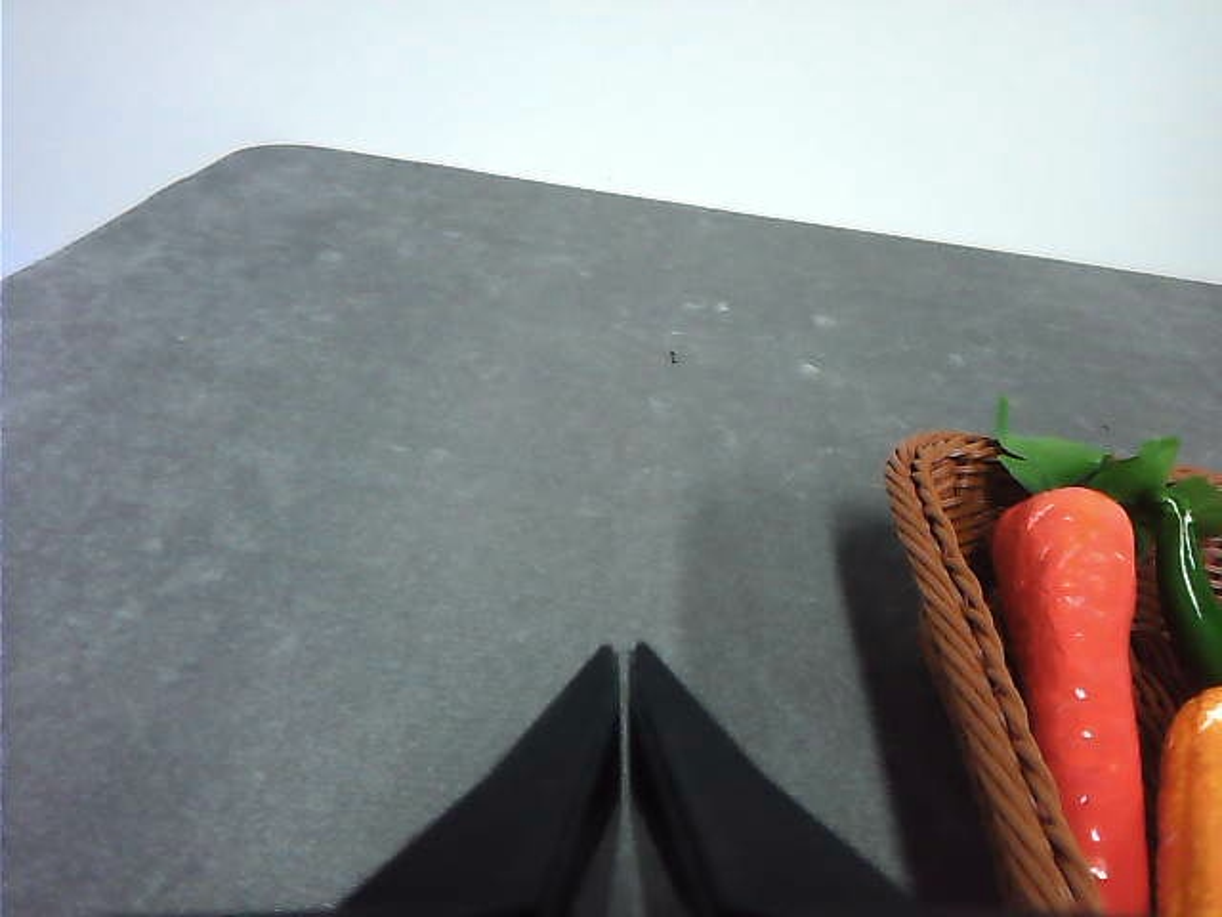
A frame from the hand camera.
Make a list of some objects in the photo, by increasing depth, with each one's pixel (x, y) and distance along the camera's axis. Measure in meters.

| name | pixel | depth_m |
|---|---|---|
| red pepper | [1064, 556] | 0.263 |
| green chili pepper | [1186, 597] | 0.286 |
| brown wicker basket | [948, 491] | 0.305 |

